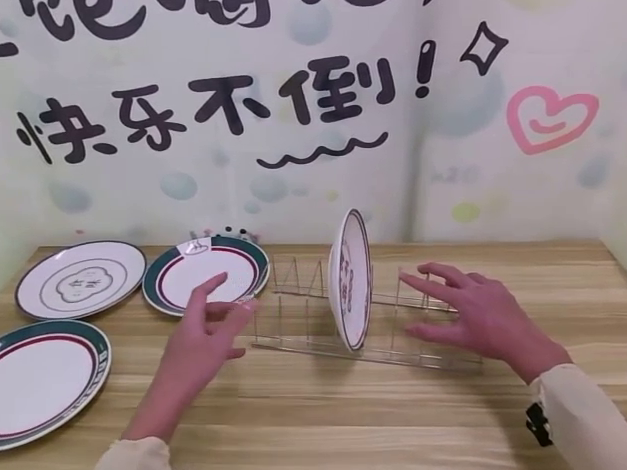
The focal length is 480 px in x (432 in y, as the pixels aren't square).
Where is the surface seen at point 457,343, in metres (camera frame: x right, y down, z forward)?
(0.163, 0.135, 0.559)

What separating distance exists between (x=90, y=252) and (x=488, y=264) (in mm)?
675

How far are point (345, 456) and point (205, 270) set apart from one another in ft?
1.252

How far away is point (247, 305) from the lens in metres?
0.518

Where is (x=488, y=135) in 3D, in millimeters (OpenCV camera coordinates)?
(267, -168, 723)

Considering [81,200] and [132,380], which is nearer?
[132,380]

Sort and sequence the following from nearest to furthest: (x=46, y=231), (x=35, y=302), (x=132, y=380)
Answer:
(x=132, y=380), (x=35, y=302), (x=46, y=231)

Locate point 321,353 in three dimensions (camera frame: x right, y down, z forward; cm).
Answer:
(0.9, 17.3, 65.5)

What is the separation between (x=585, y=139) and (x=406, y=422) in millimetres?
517

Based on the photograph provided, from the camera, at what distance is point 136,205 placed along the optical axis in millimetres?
796

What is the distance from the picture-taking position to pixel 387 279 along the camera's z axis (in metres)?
0.766

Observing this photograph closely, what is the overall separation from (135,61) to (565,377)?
0.644 meters

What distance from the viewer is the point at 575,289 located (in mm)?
727

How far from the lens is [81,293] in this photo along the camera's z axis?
0.760 m

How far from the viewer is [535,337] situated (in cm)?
53.0

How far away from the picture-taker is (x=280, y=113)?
2.187ft

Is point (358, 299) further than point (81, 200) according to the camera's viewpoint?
No

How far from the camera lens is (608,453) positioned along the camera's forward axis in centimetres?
41.8

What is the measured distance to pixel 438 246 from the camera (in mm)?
870

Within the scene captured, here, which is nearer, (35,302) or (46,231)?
(35,302)

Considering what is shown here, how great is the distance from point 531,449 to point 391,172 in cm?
43.2

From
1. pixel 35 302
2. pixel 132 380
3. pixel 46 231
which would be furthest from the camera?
pixel 46 231

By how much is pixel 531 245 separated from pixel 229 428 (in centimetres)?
59.4
